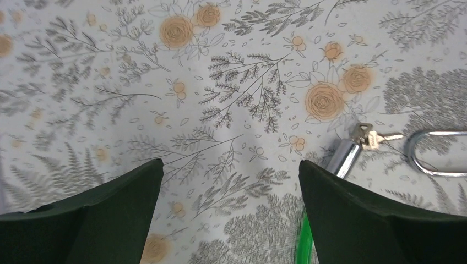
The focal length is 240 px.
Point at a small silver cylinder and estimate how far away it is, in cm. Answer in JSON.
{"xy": [346, 154], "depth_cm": 22.1}
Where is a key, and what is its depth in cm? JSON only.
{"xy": [375, 138], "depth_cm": 23.6}
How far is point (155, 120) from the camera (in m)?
0.263
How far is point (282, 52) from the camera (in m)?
0.256
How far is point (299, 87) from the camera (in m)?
0.251
